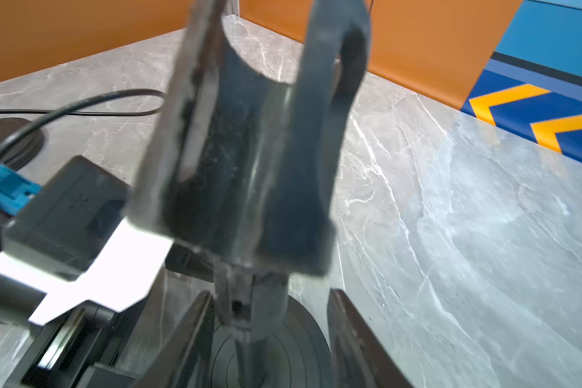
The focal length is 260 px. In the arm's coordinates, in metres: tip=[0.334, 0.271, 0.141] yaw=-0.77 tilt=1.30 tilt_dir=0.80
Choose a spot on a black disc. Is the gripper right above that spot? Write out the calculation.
Black disc: at (299, 359)
Where the gripper would land: (273, 303)
Gap right in the image ≈ 0.019 m
Gap up in the image ≈ 0.008 m (measured parallel to the ground, though from here the point appears below the landing spot)
Image right, in the arm's axes = (cos(yaw), sin(yaw)) = (cos(-0.77), sin(-0.77)) = (0.718, -0.696)
Image up, in the arm's axes = (-sin(yaw), cos(yaw)) = (0.696, 0.718)
Move = gap right × image right + gap up × image up = 0.019 × (0.718, -0.696) + 0.008 × (0.696, 0.718) = (0.019, -0.007) m
New position = tip + move = (0.334, 0.271) + (0.019, -0.007) = (0.353, 0.264) m
Distance to move = √(0.019² + (-0.007)²) = 0.02025 m
Lined up (within 0.02 m)? 0.02025 ≥ 0.02, so no
